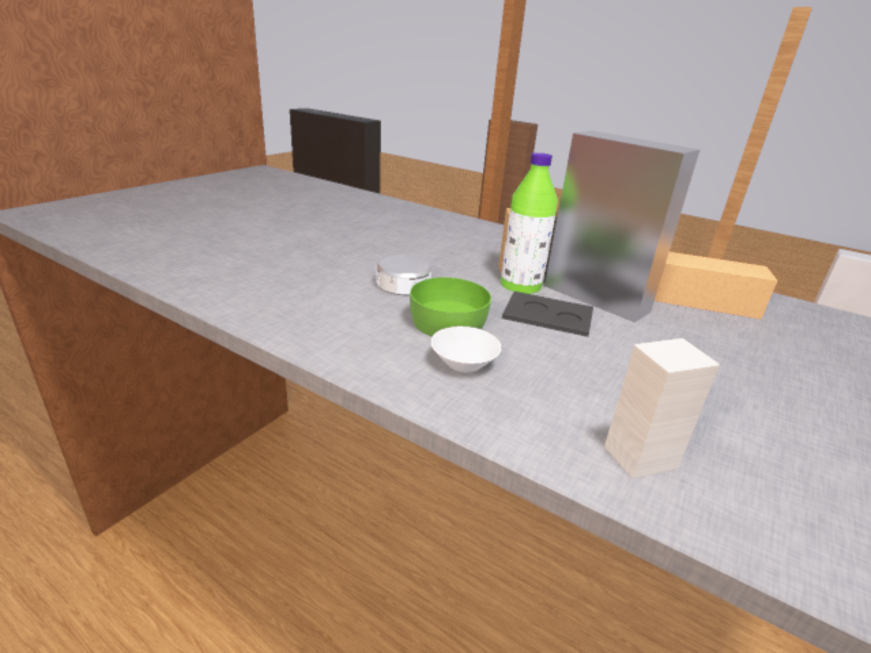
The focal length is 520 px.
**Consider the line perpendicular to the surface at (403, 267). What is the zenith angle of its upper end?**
1°.

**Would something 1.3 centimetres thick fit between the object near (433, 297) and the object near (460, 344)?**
No.

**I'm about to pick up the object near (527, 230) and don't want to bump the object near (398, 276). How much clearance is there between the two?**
11.7 centimetres.

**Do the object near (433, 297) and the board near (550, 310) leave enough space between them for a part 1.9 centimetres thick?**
Yes.

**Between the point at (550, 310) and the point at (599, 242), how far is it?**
12.3 centimetres.

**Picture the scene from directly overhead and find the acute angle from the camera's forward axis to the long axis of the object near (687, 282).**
76°.

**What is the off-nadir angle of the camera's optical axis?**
61°.

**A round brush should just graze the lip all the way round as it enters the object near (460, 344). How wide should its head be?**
8.0 centimetres.

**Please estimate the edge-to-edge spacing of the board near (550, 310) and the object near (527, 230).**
1.4 centimetres.

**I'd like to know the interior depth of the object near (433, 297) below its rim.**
3.5 centimetres.

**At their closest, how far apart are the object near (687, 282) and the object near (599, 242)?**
1.5 centimetres.

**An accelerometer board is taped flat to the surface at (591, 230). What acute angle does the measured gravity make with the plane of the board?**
0°.

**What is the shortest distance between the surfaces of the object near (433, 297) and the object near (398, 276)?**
3.7 centimetres.

